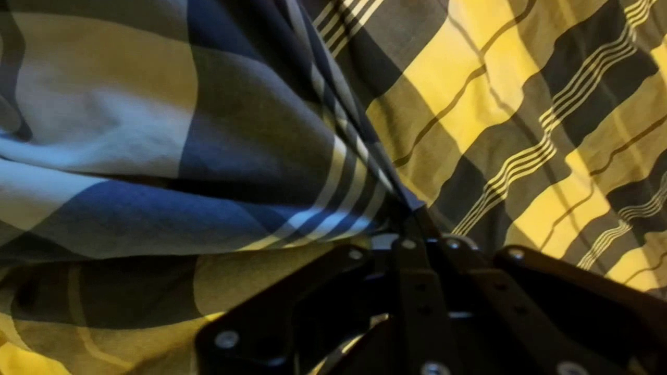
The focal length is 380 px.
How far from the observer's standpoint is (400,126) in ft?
1.381

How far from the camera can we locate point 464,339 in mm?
88

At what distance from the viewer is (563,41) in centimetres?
48.2

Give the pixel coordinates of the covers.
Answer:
(250,140)

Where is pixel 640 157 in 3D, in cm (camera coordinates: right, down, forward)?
(49.2, -5.1, 62.2)

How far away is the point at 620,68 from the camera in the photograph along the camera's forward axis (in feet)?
1.767

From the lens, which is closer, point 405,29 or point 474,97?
point 405,29

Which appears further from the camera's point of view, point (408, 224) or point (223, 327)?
point (408, 224)

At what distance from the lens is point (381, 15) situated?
14.32 inches

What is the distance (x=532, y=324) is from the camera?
83mm

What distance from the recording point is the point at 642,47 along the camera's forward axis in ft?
1.780

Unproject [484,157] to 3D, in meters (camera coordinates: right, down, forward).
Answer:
(0.188, -0.040, 0.489)

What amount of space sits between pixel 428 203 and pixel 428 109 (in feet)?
0.396

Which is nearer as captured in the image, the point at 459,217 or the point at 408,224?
the point at 408,224

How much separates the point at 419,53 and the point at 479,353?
0.358m

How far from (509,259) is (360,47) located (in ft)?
0.976

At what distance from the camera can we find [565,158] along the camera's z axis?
1.811 feet

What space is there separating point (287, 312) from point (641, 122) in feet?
2.325
